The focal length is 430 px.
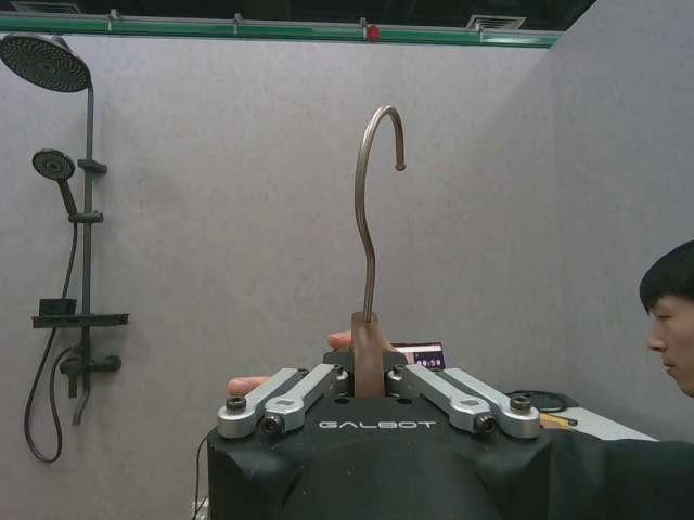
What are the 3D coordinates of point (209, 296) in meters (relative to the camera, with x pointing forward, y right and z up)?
(1.557, -0.487, -0.128)

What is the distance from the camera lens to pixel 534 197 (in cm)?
169.7

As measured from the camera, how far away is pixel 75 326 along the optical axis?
1394 millimetres

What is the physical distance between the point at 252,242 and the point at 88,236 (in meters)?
0.567

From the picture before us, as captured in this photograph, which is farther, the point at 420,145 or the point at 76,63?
the point at 420,145

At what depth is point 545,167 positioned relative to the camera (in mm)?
1711

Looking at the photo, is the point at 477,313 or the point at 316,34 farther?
the point at 316,34

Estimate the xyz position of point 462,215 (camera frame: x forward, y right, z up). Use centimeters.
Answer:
(166.6, 47.1, 18.3)

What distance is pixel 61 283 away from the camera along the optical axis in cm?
151.2

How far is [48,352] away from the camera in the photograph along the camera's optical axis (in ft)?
4.854

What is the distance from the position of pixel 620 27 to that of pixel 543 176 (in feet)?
1.784

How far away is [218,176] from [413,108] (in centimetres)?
80.4

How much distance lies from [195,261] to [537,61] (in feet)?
5.218

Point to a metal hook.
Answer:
(361, 213)

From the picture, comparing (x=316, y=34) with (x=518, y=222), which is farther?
(x=316, y=34)

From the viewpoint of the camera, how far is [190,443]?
1.511 meters

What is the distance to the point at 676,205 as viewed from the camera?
45.98 inches

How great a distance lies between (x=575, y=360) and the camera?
1627mm
